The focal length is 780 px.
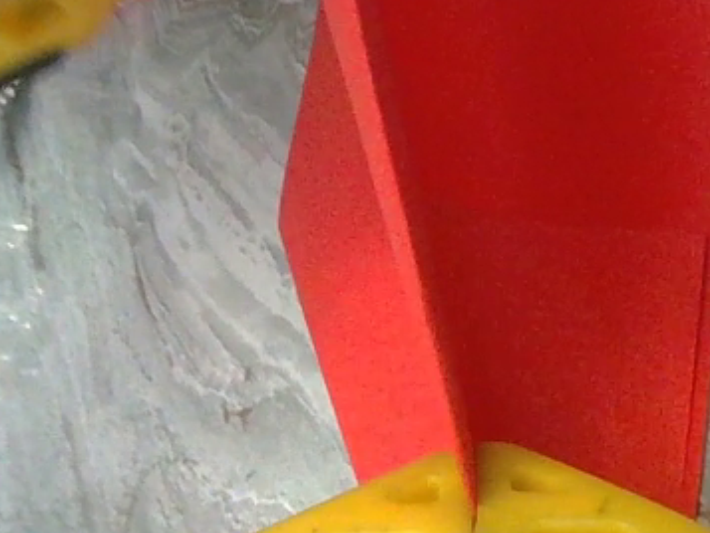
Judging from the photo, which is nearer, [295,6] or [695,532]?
[695,532]

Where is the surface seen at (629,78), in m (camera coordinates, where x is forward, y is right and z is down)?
(0.095, 0.035, -0.024)

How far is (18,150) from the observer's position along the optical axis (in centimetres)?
33.2

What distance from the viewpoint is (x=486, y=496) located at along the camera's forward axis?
79mm

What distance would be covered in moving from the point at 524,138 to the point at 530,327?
0.086 feet

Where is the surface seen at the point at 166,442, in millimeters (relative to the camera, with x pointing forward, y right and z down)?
(192, -43, 40)

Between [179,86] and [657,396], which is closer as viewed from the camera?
[657,396]

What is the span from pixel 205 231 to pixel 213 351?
1.16 inches

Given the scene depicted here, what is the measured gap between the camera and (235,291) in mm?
176

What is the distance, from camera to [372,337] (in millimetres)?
133

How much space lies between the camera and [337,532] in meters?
0.075

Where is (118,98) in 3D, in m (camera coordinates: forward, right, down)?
(0.250, -0.073, -0.053)

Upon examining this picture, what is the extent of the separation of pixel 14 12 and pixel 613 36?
91 millimetres

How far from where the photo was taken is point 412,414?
0.123 meters

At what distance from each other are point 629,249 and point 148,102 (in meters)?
0.171

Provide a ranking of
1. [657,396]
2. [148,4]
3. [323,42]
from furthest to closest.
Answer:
1. [148,4]
2. [323,42]
3. [657,396]

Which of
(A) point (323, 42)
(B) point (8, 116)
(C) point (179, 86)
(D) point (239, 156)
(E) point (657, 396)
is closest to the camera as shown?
(E) point (657, 396)

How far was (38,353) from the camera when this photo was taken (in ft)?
0.897

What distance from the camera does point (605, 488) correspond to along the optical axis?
78mm

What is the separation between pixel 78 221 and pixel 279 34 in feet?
0.389

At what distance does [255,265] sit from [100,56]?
13.8 centimetres

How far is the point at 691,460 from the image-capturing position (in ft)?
0.281

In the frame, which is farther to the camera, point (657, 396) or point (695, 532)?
point (657, 396)
